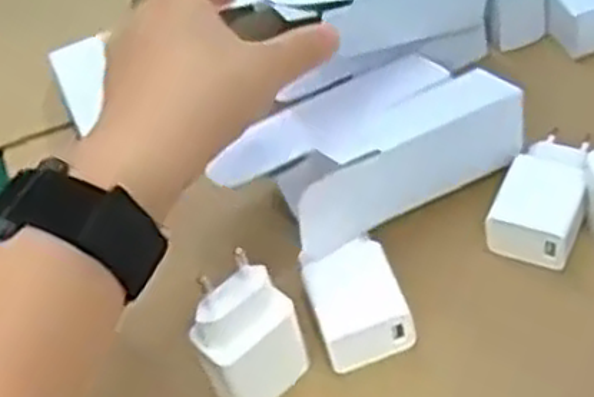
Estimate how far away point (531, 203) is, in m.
0.440
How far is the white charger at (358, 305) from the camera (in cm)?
41.5
